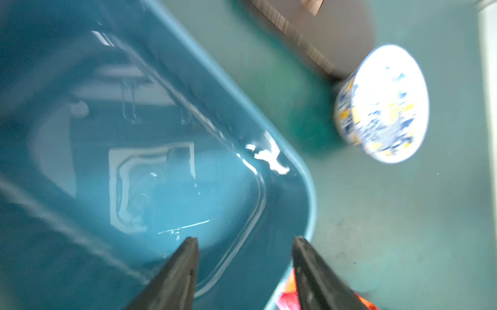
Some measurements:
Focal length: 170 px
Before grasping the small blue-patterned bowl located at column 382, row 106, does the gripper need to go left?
no
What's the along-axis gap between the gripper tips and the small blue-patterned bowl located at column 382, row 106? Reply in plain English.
164 millimetres from the fingertips.
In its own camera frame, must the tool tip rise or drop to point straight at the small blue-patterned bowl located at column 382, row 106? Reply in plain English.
Nudge it up.
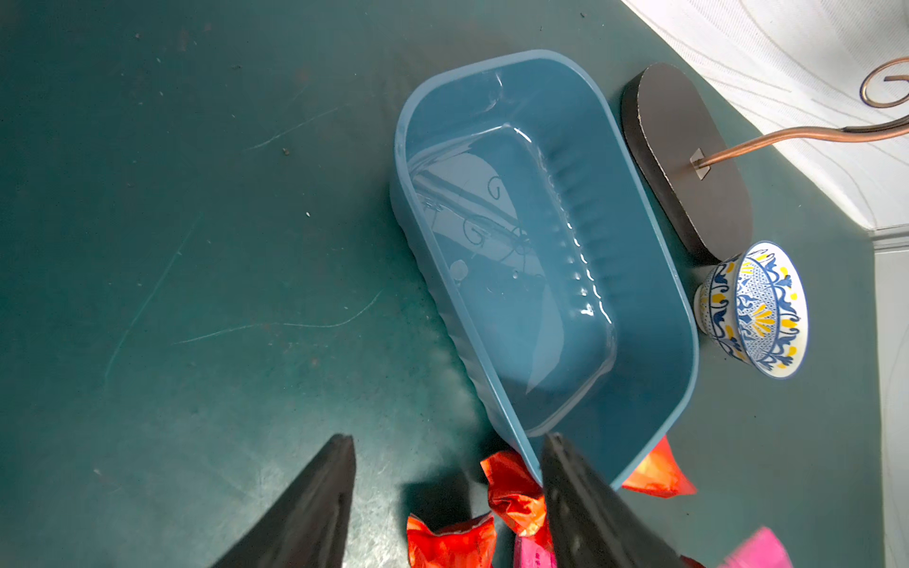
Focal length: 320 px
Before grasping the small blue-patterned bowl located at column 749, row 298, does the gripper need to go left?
no
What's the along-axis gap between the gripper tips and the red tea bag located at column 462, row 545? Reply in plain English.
34 millimetres from the fingertips.
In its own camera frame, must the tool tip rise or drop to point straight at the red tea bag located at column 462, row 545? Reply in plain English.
Nudge it down.
